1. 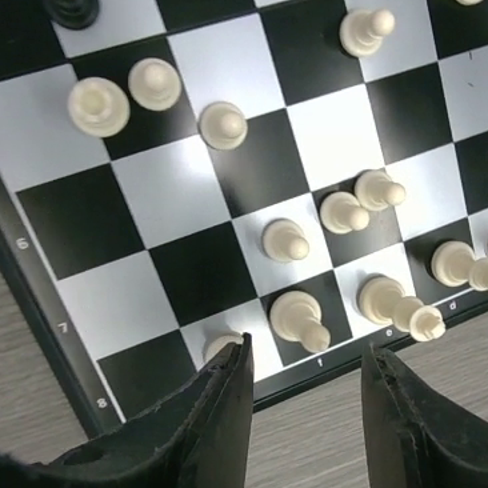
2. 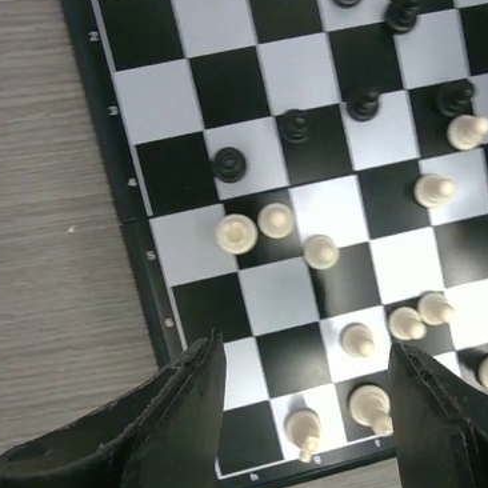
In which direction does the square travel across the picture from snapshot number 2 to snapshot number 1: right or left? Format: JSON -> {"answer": "left"}
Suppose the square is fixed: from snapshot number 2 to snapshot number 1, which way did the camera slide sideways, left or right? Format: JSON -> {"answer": "right"}
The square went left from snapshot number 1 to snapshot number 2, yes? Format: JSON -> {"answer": "no"}
